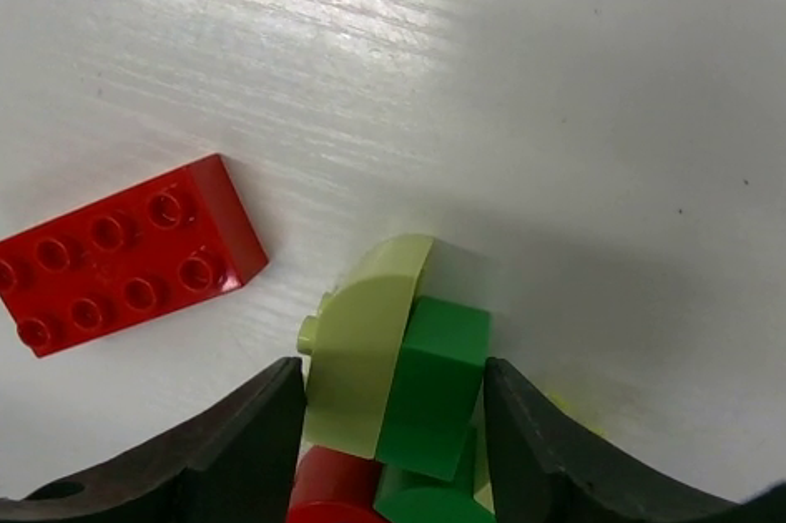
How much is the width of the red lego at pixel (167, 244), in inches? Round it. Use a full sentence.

The red lego at pixel (167, 244) is roughly 1in across.

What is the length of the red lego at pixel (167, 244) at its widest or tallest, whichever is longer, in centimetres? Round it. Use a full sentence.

Judging from the image, the red lego at pixel (167, 244) is about 6cm long.

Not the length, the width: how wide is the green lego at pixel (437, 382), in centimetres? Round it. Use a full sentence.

The width of the green lego at pixel (437, 382) is 2cm.

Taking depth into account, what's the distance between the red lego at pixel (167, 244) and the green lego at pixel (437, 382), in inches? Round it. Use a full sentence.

The red lego at pixel (167, 244) and the green lego at pixel (437, 382) are 3in apart.

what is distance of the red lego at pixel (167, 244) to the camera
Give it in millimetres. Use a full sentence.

The red lego at pixel (167, 244) is at a depth of 153mm.

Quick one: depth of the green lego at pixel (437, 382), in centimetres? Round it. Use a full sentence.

Relative to the camera, the green lego at pixel (437, 382) sits at a depth of 14cm.

